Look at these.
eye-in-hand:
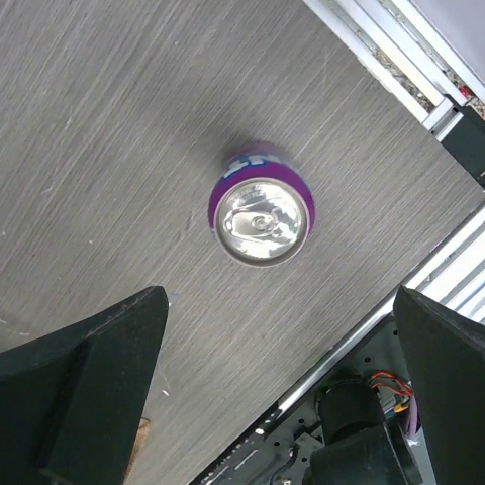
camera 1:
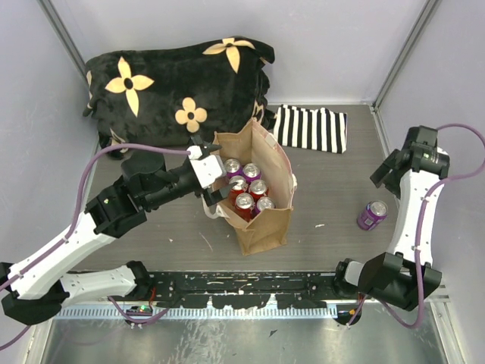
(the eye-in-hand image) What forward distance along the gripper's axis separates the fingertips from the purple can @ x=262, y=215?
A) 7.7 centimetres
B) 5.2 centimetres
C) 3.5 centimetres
A) 7.7 centimetres
